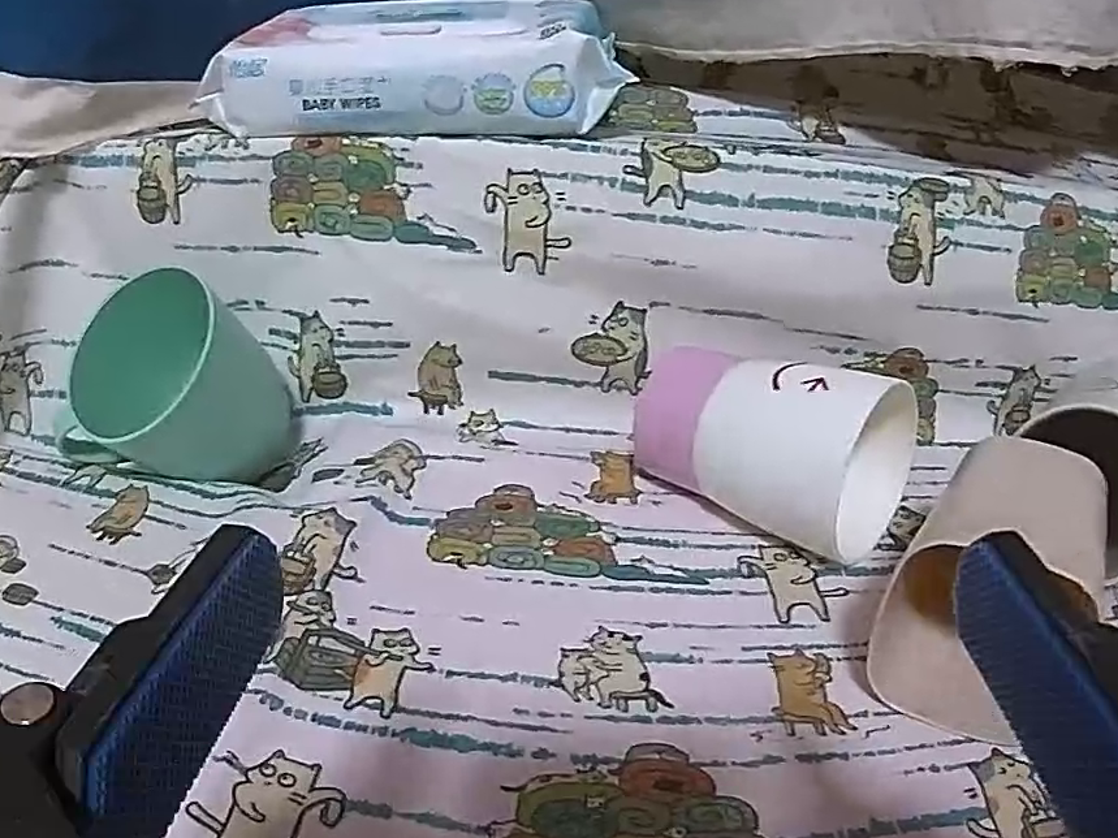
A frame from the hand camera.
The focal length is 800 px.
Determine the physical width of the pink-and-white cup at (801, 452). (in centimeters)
6.6 centimeters
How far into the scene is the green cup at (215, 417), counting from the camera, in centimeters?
31.8 centimeters
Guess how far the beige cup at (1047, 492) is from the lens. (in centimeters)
23.7 centimeters
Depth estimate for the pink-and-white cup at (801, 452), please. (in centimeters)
29.0 centimeters
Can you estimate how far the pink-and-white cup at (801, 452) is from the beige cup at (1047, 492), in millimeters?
93 millimeters
